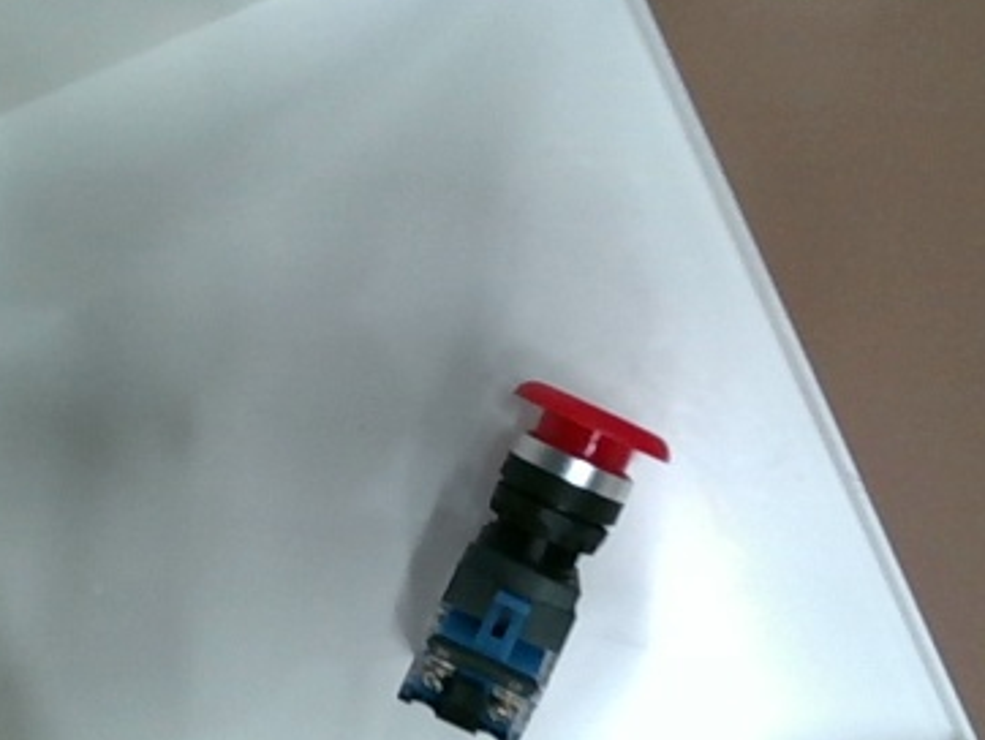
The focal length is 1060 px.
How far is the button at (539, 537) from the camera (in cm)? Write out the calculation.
Actual size ≈ 7.6 cm
Edge pixels: (452, 725), (599, 409)
Size in pixels = √((599 − 452)² + (725 − 409)²) = 349 px
Depth = focal length × actual size ÷ size in pixels = 1060 × 7.6 ÷ 349 = 23.1 cm
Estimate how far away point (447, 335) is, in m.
0.267
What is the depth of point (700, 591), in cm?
26.3
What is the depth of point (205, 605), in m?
0.266
